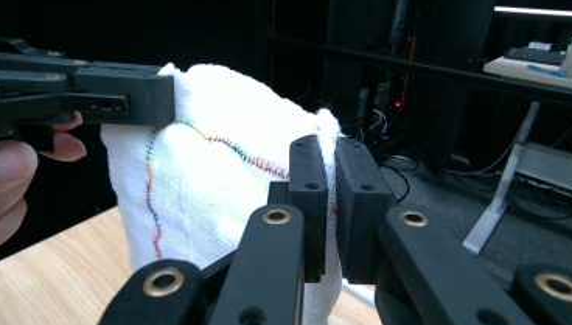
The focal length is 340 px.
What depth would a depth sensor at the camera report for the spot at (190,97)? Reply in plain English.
I'd estimate 0.16 metres.
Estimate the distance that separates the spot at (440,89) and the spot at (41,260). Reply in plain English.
Straight line: 1.63 metres.
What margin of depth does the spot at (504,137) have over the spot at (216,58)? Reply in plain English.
That's about 0.34 metres.
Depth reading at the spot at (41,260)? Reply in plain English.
It's 0.48 metres away.
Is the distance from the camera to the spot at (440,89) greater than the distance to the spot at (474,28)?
Yes.
